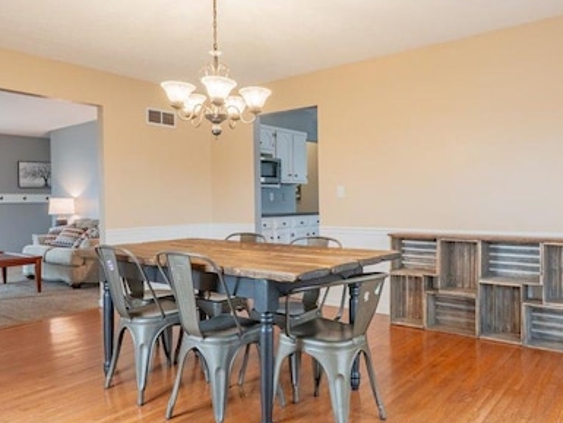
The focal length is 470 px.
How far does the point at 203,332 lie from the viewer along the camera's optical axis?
2.45m

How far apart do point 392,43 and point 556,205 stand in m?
1.96

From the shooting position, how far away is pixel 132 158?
17.8 feet

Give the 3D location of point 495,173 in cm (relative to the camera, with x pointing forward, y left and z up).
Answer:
(388, -181, 32)

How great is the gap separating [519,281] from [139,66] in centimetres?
412

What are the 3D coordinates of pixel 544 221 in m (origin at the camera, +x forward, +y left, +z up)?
(3.65, -2.10, -0.08)

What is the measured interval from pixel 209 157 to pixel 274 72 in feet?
5.22

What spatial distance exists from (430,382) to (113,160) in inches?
155

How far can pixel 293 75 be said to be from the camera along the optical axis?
527 centimetres

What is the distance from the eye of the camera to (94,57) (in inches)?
183

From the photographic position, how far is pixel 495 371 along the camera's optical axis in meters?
3.04

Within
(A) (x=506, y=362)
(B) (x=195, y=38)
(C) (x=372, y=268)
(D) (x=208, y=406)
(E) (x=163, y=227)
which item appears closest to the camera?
(D) (x=208, y=406)

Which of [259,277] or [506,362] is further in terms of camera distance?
[506,362]

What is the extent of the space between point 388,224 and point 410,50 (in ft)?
5.53

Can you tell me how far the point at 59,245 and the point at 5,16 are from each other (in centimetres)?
429

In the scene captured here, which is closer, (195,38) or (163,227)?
(195,38)

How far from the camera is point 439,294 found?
13.1ft

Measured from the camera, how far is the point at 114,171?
5277mm

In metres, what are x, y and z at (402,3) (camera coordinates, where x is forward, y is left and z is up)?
(3.27, -0.88, 1.50)

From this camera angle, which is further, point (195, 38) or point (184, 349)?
point (195, 38)

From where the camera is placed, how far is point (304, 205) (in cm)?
846

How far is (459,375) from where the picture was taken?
2992 millimetres

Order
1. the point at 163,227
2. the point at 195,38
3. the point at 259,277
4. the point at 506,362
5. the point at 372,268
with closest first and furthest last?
the point at 259,277
the point at 506,362
the point at 195,38
the point at 372,268
the point at 163,227
